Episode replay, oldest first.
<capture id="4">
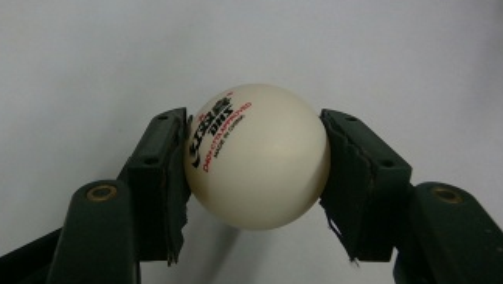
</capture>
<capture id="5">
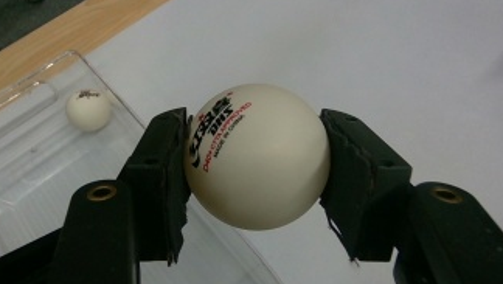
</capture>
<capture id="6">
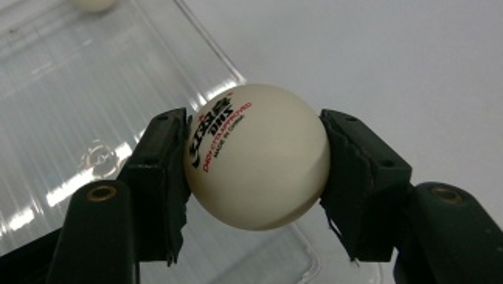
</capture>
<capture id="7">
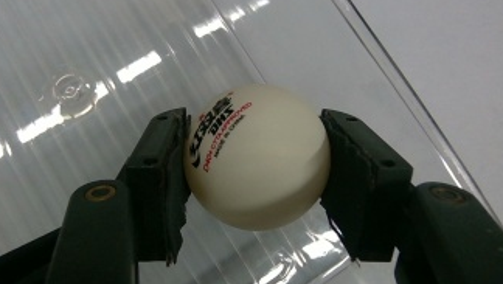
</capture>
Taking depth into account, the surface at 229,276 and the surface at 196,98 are 80mm apart.
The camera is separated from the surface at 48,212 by 139mm.
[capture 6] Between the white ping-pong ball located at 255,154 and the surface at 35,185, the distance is 187mm.
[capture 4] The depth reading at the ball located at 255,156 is 70mm.
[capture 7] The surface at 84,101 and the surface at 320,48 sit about 113mm from each other.
